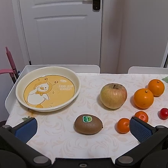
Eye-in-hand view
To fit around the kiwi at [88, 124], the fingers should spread 6.7 centimetres.
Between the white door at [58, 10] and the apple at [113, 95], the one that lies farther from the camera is the white door.
